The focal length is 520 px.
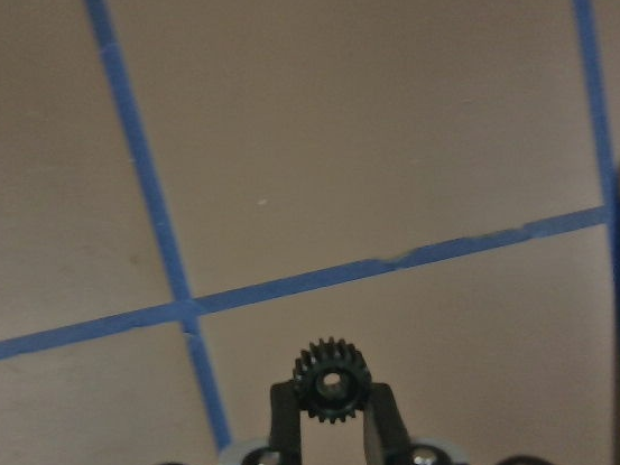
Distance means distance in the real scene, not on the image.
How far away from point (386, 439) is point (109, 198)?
198 millimetres

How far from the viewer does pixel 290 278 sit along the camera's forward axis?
28.5 cm

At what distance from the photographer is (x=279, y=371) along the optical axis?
0.962ft

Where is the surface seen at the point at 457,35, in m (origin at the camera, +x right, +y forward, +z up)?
(0.076, 0.270, 0.102)

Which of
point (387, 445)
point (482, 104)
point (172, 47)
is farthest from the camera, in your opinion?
point (482, 104)

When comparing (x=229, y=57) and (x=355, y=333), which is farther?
(x=355, y=333)

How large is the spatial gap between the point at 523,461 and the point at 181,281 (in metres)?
0.205

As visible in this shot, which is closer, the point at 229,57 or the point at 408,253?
the point at 229,57

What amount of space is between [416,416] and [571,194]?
153mm

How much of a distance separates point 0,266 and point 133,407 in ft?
0.342

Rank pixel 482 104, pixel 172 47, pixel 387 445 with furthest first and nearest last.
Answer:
pixel 482 104, pixel 172 47, pixel 387 445

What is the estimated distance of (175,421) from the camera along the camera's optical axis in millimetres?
292

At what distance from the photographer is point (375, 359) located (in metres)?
0.298

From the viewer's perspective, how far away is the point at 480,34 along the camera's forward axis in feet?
0.891

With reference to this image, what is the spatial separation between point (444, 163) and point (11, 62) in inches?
8.86

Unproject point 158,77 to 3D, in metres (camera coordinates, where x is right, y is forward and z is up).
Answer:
(-0.076, 0.258, 0.077)

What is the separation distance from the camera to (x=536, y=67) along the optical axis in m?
0.278

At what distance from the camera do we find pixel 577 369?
12.30 inches

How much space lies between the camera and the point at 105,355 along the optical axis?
0.281 metres

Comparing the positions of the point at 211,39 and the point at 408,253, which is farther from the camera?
the point at 408,253

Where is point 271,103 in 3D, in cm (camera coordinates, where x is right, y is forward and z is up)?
(-2.0, 26.7, 6.6)

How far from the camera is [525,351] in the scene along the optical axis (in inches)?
12.08

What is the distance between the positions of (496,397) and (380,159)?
0.514ft
